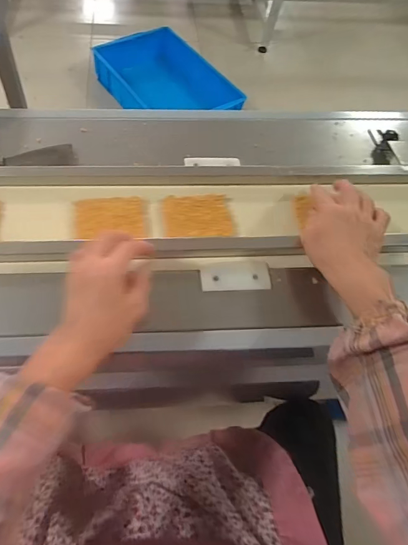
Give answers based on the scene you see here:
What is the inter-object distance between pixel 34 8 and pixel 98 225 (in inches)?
100.19

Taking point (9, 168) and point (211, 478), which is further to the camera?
point (211, 478)

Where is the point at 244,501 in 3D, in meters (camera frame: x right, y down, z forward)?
(0.051, 0.321, 0.612)

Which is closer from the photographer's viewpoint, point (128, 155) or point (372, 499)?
point (372, 499)

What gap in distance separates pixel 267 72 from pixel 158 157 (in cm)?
198.2

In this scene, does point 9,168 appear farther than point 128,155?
No

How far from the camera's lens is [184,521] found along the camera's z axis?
597 mm

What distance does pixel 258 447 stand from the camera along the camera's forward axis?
71.9cm

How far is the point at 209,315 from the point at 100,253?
0.176 m

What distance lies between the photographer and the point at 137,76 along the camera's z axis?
1.648 meters

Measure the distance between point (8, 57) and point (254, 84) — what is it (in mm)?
1809

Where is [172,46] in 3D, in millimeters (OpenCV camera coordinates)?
(-154, -1143, 1733)

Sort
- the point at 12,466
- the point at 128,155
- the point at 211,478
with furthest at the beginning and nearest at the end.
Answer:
the point at 211,478
the point at 128,155
the point at 12,466

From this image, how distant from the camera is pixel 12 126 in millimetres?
526

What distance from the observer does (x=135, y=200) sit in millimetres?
502

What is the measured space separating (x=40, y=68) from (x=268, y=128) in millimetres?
1661

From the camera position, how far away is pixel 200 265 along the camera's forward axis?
48.9cm

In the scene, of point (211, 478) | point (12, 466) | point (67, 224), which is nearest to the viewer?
point (12, 466)

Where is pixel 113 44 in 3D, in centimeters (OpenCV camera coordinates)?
(-46.7, -119.2, 174.9)

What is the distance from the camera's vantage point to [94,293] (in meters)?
0.347

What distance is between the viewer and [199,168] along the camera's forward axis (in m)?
0.557

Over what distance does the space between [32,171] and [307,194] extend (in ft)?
1.288

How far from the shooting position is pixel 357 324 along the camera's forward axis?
425 mm
